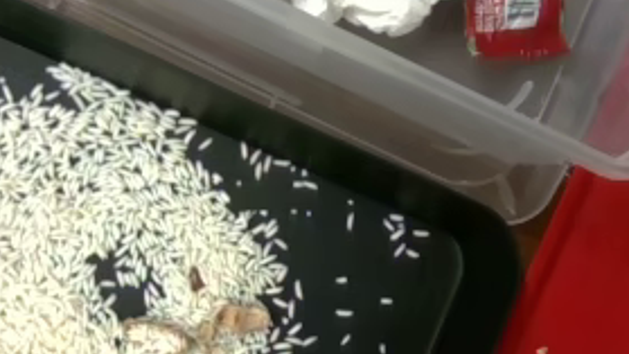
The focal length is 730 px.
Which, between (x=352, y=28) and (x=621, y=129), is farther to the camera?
(x=352, y=28)

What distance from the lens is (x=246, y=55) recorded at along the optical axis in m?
0.289

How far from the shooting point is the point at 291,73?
0.291 metres

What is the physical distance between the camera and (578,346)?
0.296 meters

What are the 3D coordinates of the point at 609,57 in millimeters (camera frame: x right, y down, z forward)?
(124, -51, 299)

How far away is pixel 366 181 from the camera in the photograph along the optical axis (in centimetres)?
28.5

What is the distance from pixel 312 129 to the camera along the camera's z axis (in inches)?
10.86

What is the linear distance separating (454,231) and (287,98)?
83 millimetres

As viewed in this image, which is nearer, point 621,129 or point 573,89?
point 621,129

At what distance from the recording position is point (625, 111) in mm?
229

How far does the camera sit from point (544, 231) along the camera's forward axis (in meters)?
0.296

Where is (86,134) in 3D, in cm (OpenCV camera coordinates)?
(-8.1, -1.5, 28.5)

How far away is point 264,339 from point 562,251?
128mm

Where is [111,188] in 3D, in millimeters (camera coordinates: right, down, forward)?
(-73, 5, 284)

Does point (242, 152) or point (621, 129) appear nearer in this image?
point (621, 129)

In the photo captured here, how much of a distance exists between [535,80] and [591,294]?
9.4cm

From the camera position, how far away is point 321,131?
27.7cm

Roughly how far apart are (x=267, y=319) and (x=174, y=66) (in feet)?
0.323

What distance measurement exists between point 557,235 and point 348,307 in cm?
9.3

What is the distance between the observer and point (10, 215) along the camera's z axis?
28.0 cm

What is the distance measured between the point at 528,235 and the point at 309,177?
9.3 cm
